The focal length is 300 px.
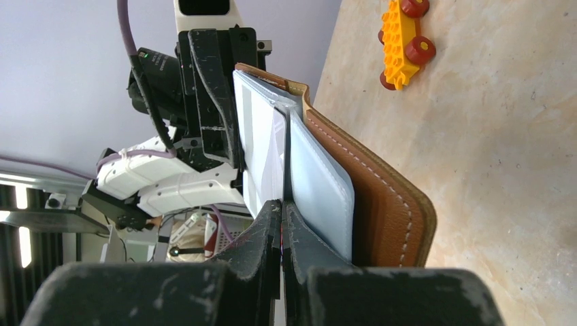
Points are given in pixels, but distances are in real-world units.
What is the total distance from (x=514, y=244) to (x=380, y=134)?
209mm

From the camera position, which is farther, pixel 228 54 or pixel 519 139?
pixel 228 54

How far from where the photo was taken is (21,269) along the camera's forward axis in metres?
2.528

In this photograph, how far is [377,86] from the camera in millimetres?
402

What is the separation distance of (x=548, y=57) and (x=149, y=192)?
51.6 centimetres

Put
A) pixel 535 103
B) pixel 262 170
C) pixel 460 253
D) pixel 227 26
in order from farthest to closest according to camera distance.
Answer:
pixel 227 26 > pixel 460 253 > pixel 535 103 > pixel 262 170

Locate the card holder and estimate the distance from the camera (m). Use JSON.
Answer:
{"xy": [385, 197], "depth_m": 0.081}

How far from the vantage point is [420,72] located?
313 millimetres

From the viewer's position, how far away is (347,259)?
0.092 meters

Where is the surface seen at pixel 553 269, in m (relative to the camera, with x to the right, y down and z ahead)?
(0.148, 0.058, 0.163)

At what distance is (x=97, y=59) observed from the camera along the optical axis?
2.116 ft

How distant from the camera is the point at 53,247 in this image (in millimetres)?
2653

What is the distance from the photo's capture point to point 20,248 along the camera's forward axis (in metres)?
2.494

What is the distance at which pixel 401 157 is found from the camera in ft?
1.052

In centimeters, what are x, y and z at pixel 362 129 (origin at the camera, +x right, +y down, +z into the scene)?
(10.7, -5.2, 42.7)

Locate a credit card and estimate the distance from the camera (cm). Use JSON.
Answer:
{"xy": [284, 159], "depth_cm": 12.8}

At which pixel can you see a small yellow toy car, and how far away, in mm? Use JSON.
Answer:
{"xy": [403, 38], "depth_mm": 307}

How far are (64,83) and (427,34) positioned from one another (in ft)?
2.434

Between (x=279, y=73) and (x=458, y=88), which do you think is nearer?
(x=458, y=88)

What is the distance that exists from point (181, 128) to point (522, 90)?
352 millimetres
